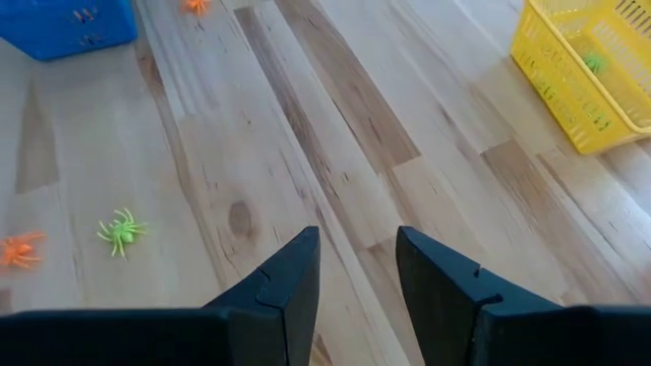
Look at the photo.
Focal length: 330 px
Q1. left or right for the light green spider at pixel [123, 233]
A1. left

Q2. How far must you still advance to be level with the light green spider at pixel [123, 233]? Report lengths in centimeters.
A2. approx. 11 centimeters

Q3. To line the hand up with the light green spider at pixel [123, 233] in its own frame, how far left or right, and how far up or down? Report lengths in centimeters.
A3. left 16 centimeters, then down 6 centimeters

